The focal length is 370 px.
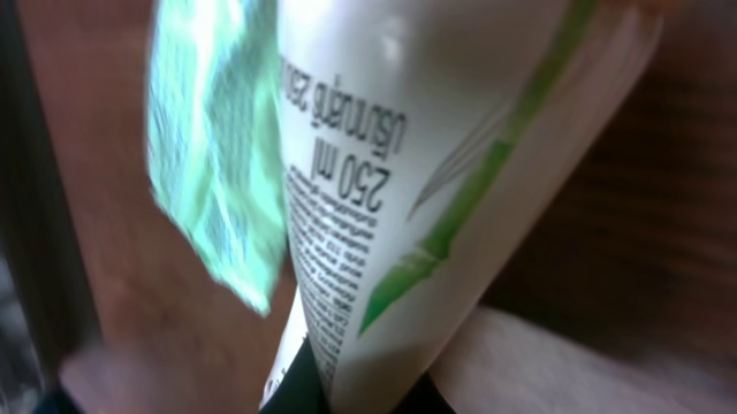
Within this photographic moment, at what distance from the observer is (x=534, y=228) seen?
9.1 centimetres

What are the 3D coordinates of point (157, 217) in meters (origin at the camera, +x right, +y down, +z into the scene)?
(-0.114, 0.007, 0.204)

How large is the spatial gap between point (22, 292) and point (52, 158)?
105 mm

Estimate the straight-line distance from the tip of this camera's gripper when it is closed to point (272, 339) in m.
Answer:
0.088

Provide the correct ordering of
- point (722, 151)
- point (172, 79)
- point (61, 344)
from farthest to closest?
point (61, 344) → point (172, 79) → point (722, 151)

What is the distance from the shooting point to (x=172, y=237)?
20.0cm

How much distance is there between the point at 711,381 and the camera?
78mm

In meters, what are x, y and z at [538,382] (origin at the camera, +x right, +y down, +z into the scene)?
(0.047, 0.048, 0.100)

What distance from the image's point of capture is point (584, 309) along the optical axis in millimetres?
89

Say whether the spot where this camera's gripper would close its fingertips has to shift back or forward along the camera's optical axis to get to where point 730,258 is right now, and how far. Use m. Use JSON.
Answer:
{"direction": "back", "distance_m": 0.023}

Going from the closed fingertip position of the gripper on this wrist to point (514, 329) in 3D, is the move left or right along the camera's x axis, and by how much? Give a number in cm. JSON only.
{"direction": "right", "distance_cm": 4.0}

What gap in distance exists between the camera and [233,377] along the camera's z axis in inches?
7.82

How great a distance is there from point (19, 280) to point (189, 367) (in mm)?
166

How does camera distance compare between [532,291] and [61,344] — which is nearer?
[532,291]

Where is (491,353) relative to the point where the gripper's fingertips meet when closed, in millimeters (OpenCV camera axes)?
(36, 7, 11)

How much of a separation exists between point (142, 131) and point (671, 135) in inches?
8.39

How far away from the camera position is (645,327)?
3.24 inches

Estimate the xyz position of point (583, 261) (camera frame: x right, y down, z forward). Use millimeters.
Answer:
(51, 13, 86)

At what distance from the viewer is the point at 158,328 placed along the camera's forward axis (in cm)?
24.1

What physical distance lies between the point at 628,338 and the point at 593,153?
0.043m

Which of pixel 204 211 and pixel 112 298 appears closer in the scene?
pixel 204 211

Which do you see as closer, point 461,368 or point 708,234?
point 708,234

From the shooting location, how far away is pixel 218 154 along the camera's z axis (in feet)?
0.380

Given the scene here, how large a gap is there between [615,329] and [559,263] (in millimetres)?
19

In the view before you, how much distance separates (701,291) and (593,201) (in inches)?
1.04

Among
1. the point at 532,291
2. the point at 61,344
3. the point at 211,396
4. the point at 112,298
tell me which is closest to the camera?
the point at 532,291

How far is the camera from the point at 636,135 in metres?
0.075
